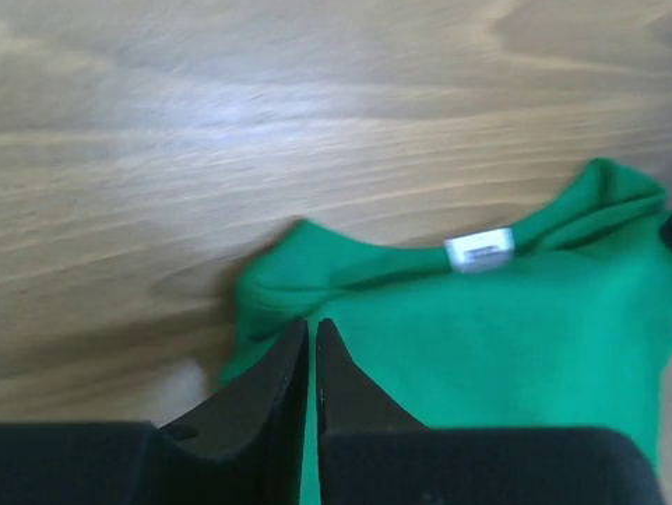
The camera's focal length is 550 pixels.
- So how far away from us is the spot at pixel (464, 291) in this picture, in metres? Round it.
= 0.19
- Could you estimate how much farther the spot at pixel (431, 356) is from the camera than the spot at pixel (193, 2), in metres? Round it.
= 0.04
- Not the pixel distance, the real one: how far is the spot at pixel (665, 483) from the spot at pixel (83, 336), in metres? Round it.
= 0.39
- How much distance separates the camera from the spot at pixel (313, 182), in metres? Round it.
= 0.17
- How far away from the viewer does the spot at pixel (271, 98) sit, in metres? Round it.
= 0.16
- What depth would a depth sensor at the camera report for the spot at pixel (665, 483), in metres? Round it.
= 0.37
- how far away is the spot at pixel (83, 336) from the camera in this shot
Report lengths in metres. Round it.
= 0.14
